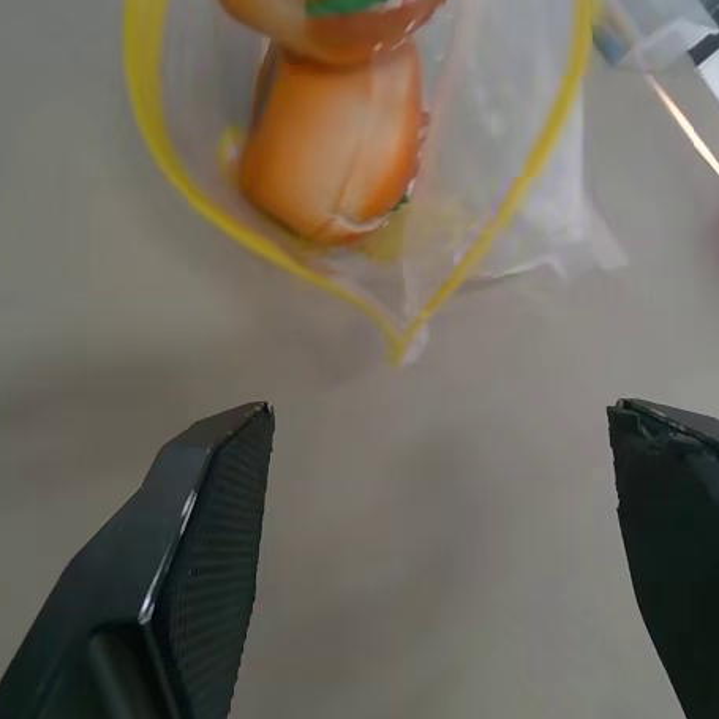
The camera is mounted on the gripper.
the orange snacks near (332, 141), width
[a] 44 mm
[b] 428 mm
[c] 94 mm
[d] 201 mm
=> a
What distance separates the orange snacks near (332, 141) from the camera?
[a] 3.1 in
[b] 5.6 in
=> b
